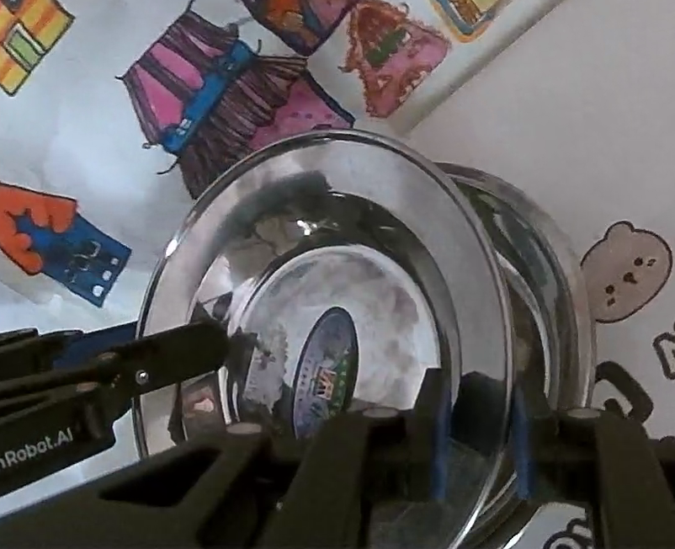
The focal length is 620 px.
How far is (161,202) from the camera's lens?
280 millimetres

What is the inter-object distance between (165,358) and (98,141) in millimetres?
106

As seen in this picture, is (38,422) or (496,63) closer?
(38,422)

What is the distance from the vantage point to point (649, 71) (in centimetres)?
23.4

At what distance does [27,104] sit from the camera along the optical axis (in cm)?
22.6

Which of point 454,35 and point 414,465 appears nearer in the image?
point 414,465

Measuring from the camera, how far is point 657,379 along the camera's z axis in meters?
0.18

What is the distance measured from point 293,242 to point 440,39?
0.13 m

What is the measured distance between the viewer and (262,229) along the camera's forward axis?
0.707 feet

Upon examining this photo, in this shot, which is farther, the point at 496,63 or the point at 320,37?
the point at 496,63

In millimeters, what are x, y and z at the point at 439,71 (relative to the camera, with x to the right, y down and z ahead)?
(47, -97, 286)

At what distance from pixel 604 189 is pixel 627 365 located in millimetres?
73

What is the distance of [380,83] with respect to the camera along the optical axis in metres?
0.28

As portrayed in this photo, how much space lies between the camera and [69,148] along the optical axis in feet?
0.81

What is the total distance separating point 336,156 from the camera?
0.631ft

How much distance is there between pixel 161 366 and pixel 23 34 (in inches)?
5.35

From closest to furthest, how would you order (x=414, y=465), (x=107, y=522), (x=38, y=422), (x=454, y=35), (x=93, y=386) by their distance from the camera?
(x=107, y=522) < (x=414, y=465) < (x=38, y=422) < (x=93, y=386) < (x=454, y=35)

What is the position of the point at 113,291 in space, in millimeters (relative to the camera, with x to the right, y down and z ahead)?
(-114, 10, 300)

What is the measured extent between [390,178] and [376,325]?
45mm

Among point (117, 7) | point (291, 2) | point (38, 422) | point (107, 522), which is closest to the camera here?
point (107, 522)

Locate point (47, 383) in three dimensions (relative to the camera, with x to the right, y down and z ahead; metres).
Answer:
(-0.091, 0.034, 0.176)

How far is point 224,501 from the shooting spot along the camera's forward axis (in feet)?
0.25

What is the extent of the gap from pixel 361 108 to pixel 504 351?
6.92 inches
